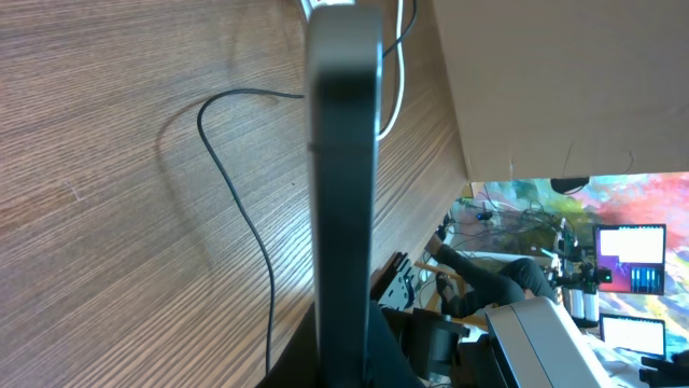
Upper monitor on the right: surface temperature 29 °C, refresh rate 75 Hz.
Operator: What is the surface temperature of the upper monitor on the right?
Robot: 29 °C
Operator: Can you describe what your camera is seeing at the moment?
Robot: I see a brown wood-grain surface with a black cable and a white cable on it, and a dark, blurry upright piece close to my camera. To the right are a large plain panel, a person's legs, some equipment and two lit screens. Behind them is a brightly coloured, painted-looking background.
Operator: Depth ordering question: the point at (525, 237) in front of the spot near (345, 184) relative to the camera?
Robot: no
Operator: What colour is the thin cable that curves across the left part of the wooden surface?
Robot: The thin cable is black.
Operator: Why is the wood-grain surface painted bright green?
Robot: It isn't green; it's brown.
